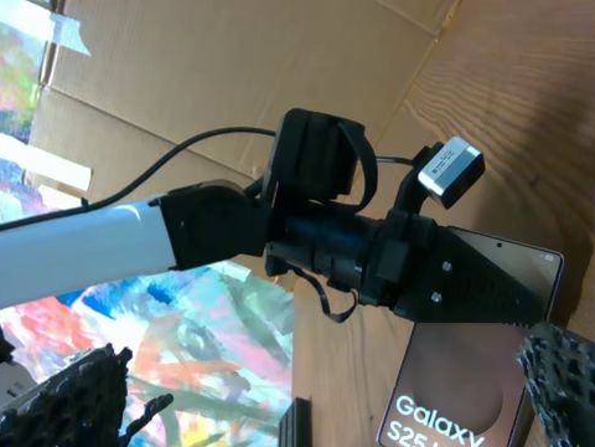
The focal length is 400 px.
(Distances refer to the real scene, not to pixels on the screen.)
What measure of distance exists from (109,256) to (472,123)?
1.335ft

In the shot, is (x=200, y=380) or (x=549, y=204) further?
(x=200, y=380)

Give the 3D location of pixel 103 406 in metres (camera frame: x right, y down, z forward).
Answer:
(-0.043, 0.041, 0.091)

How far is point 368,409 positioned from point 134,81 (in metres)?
0.68

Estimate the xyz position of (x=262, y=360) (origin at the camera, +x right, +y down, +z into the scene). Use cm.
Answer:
(-9.2, 36.4, 107.3)

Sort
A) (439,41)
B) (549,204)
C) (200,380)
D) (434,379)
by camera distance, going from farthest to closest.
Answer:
(200,380)
(439,41)
(549,204)
(434,379)

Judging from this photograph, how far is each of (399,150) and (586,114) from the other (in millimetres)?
355

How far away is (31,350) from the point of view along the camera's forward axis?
1.07 metres

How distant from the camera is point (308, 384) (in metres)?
0.62

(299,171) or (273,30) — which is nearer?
(299,171)

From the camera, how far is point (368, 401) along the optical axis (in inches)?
16.89

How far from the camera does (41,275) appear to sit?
0.28m

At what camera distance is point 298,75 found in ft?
2.42

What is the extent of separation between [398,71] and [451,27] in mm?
111

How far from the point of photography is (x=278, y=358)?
3.505 ft

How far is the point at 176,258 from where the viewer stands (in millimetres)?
290

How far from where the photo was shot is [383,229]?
26.0cm

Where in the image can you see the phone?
[476, 385]
